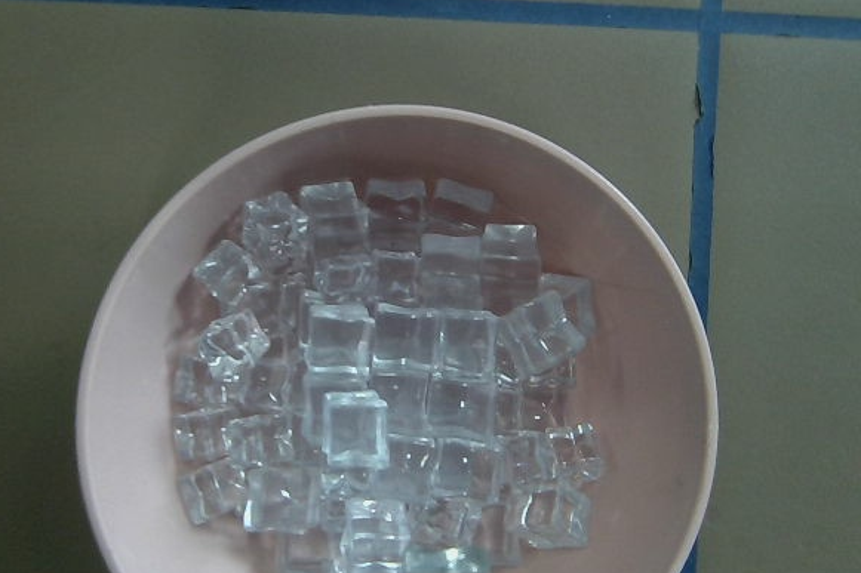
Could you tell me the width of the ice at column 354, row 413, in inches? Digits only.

0.9

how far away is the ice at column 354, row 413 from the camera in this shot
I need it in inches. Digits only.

10.0

